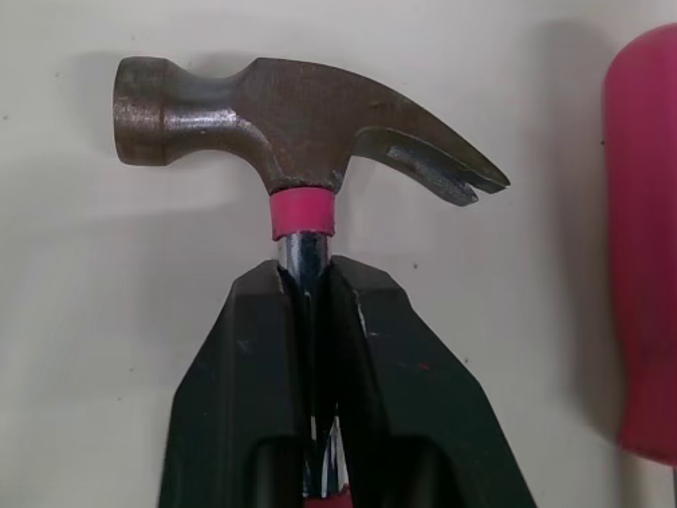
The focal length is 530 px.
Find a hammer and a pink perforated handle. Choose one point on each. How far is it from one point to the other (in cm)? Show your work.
Hammer: pixel (294, 118), depth ≈ 9.9 cm
Pink perforated handle: pixel (646, 79), depth ≈ 10.8 cm
Offset in the image plane ≈ 7.4 cm
Depth offset = 10.8 − 9.9 = 0.9 cm
Straight-line distance = √(offset in the image plane² + depth offset²) = √(7.4² + 0.9²) = 7.5 cm
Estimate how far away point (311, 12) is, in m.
0.113
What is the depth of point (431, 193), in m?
0.107
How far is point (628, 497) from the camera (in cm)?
10.2
